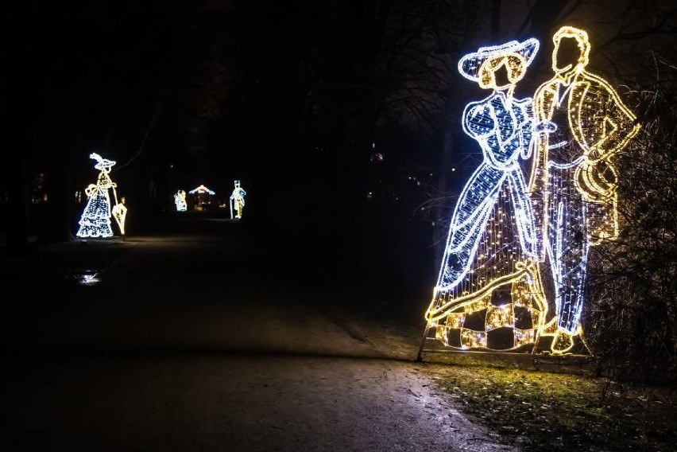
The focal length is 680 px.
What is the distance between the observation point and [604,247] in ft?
20.0

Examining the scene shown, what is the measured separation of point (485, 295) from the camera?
8.63 m

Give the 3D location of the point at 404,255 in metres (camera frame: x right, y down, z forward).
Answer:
(2.38, 1.08, 24.55)

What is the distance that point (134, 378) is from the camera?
7676 millimetres

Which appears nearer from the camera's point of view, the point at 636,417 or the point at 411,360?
the point at 636,417

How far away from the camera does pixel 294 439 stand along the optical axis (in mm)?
5785

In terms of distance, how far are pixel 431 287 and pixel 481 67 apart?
9.56m

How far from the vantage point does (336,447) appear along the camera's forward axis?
563 centimetres

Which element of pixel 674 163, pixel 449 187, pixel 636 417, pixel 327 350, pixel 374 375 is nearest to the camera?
pixel 674 163

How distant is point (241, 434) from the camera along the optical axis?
5.87 m

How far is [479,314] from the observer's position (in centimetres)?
1220

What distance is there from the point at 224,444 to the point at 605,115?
5066 millimetres

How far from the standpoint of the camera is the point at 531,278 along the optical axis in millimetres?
8562

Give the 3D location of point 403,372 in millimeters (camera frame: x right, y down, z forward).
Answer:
(809, 1831, 8445)

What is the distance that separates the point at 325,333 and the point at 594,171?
18.3 ft

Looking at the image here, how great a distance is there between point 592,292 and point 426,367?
3052mm

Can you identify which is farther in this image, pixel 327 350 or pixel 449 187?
pixel 449 187

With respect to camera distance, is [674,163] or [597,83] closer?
[674,163]

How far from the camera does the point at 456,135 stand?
1538cm

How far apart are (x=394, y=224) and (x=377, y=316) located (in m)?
13.0

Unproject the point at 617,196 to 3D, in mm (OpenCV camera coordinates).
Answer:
(2417, -259, 5867)

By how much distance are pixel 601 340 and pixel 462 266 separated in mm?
2843

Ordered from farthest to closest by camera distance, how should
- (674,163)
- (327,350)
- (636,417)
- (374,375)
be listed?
(327,350)
(374,375)
(636,417)
(674,163)
